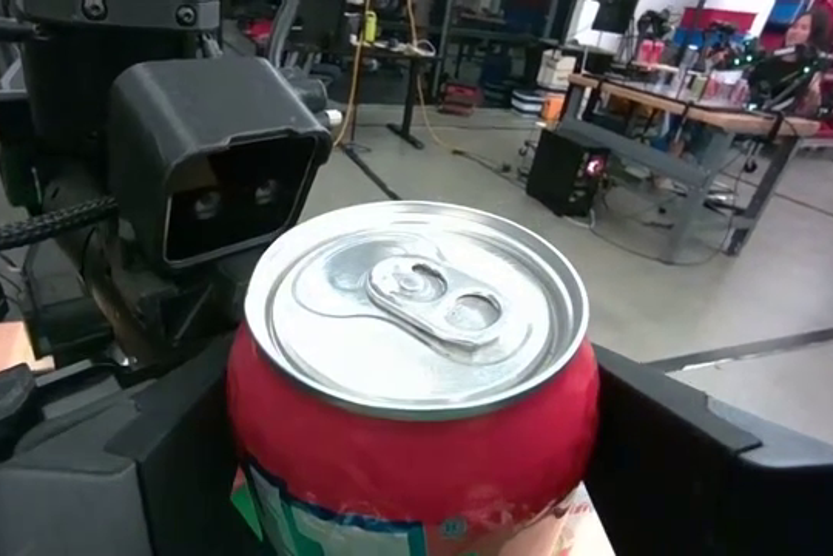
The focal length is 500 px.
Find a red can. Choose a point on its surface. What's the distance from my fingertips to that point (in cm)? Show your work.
Where the fingertips would meet: pixel (415, 360), depth: about 10.9 cm
Red can: pixel (415, 371), depth: about 7.0 cm
Ahead = object depth - fingertip depth = 7.0 - 10.9 = -3.9 cm
Right of the fingertips: about -0.4 cm
Down from the fingertips: about -0.5 cm
Total distance = sqrt(ahead^2 + right^2 + down^2) = sqrt((-3.9)^2 + (-0.4)^2 + (-0.5)^2) = 4.0 cm
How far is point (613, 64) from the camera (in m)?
3.222
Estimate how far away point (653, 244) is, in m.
2.946
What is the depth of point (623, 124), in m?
3.316
